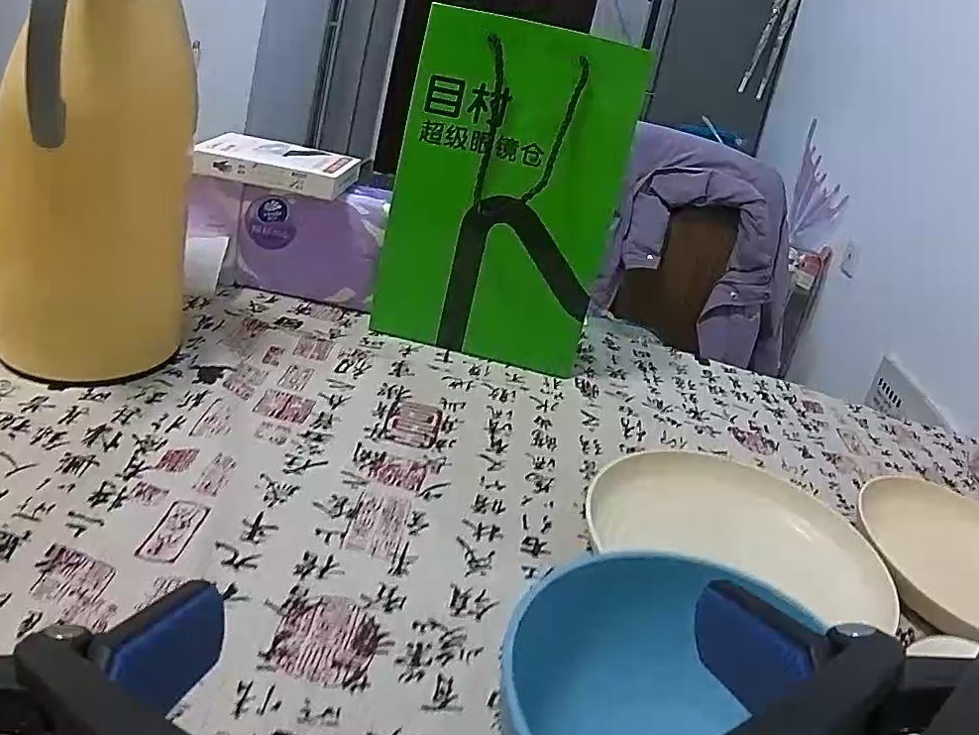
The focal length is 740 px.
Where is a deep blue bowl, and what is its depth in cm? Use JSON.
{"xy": [610, 695], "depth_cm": 28.6}
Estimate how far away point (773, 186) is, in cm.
119.5
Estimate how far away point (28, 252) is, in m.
0.40
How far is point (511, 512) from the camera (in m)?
0.43
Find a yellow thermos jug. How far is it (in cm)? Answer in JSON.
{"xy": [98, 81], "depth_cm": 36.3}
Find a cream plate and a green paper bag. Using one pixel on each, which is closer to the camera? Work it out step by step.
Cream plate: at (725, 512), depth ≈ 46.9 cm
Green paper bag: at (522, 113), depth ≈ 53.3 cm
Compare the depths: 46.9 < 53.3
Answer: cream plate
